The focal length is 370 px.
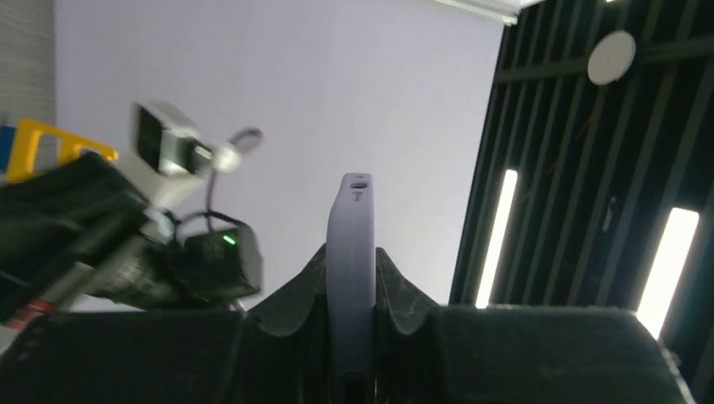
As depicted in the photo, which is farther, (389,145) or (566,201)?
(566,201)

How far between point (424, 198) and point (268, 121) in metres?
0.436

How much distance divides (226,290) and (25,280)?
0.420ft

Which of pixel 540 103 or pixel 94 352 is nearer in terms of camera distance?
pixel 94 352

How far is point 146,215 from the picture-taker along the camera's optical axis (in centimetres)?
24.4

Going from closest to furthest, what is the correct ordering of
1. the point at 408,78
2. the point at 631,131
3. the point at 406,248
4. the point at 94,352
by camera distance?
1. the point at 94,352
2. the point at 408,78
3. the point at 406,248
4. the point at 631,131

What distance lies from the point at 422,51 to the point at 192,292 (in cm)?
76.8

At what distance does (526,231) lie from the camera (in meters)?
2.308

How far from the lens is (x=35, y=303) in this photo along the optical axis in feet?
0.686

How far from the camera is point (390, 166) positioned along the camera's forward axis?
2.988 ft

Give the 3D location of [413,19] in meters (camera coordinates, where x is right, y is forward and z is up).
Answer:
(0.130, 0.840, 0.422)

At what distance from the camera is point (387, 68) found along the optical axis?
33.48 inches

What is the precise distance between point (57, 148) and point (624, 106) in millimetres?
2179

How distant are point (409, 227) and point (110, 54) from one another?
0.755 m

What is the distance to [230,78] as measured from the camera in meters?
0.761

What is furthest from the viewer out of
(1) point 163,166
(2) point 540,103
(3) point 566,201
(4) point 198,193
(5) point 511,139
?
(5) point 511,139

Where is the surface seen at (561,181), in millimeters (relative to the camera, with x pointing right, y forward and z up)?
(1190, 2115, 120)

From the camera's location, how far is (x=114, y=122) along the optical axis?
72.0 centimetres

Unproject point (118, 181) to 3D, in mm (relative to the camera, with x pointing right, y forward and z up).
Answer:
(-153, 232, 13)

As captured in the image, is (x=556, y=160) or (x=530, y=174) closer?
(x=556, y=160)

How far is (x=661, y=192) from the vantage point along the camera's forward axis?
169.9cm

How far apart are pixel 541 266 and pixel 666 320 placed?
710mm

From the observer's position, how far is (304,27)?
2.556ft
